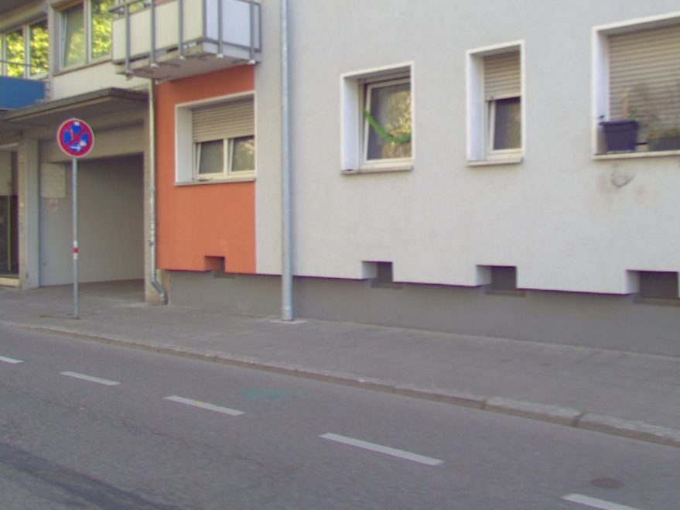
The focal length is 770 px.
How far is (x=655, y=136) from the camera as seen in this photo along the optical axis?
7696mm

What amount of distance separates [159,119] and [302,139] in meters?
3.69

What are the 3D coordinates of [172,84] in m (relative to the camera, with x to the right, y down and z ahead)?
(-2.90, -2.87, 13.42)

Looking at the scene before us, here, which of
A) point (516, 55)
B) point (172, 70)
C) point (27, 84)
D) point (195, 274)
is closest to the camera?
point (516, 55)

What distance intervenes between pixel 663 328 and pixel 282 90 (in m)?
6.37

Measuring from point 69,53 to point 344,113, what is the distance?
885cm

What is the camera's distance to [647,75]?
7960mm

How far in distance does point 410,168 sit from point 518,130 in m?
1.45

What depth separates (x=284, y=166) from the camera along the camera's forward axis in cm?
1116

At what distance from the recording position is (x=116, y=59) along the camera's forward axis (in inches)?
495

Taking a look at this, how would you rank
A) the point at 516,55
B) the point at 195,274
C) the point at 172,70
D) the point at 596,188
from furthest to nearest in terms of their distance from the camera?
1. the point at 195,274
2. the point at 172,70
3. the point at 516,55
4. the point at 596,188

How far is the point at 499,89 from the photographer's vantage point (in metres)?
9.25

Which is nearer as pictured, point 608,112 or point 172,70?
point 608,112

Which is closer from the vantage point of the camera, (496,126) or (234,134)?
(496,126)

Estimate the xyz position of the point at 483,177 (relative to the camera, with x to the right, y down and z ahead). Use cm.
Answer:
(172, -90, 908)

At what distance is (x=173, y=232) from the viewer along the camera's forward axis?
44.5 ft

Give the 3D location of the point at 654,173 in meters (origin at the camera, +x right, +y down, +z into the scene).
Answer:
(3.19, -0.80, 7.64)

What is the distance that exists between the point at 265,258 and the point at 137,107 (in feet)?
14.4

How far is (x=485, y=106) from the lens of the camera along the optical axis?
369 inches

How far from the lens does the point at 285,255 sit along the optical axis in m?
11.2

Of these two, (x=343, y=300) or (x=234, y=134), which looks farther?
(x=234, y=134)

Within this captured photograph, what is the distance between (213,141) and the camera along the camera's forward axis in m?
13.3

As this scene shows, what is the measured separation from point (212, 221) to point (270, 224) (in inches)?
57.5
